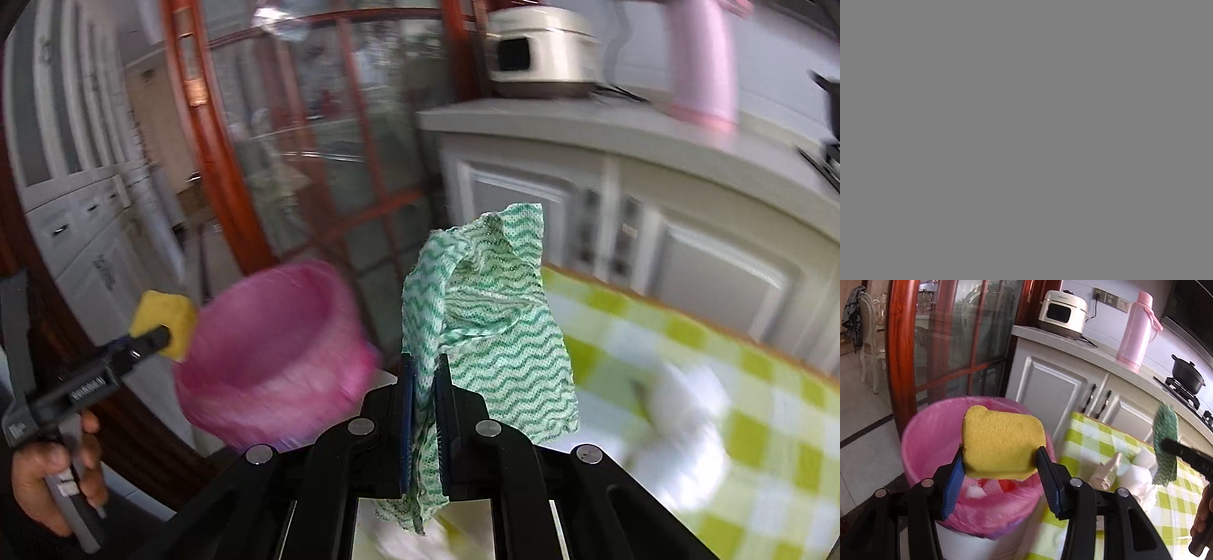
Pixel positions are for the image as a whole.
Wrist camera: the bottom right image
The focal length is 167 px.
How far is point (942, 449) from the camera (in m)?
0.342
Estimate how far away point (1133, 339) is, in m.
0.516
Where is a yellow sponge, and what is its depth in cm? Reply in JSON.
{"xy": [1001, 445], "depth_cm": 11.2}
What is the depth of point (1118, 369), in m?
0.450
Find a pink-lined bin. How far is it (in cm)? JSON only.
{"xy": [921, 445], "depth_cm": 26.8}
